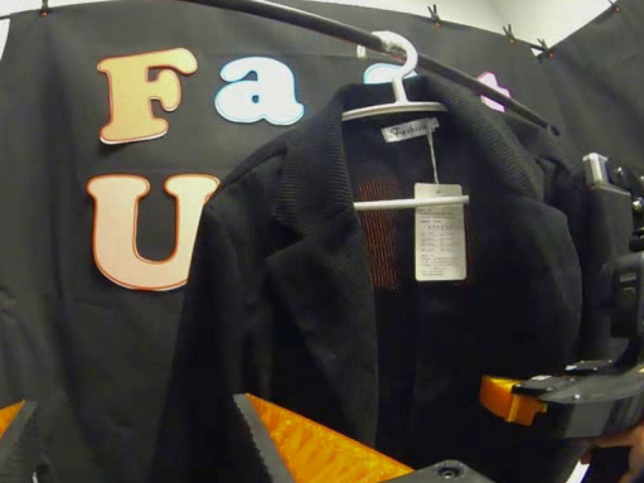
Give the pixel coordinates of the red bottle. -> Not found
So how far away from us is the point at (294,175) in this picture? -> About 34.3 centimeters
Guess how far the point at (347,117) is from the lens. -> About 36.2 centimeters
